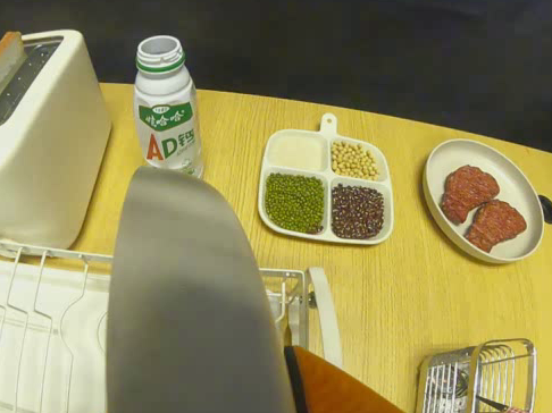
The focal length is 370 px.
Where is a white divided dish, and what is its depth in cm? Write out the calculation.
Position in the image: (299, 149)
Edges: (261, 168), (391, 186)
Span in pixels = sqrt((391 - 261)^2 + (186 - 168)^2) = 131 px
True span: about 15.8 cm
Depth = focal length * true span / span in pixels = 370 * 15.8 / 131 = 44.6 cm
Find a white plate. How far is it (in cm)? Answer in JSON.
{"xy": [460, 151], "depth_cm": 48.3}
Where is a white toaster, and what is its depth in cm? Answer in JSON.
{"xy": [6, 168], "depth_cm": 22.4}
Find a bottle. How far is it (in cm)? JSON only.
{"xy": [167, 128], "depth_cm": 30.8}
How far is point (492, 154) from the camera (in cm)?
47.7
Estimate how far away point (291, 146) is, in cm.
45.5
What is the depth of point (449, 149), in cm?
47.8
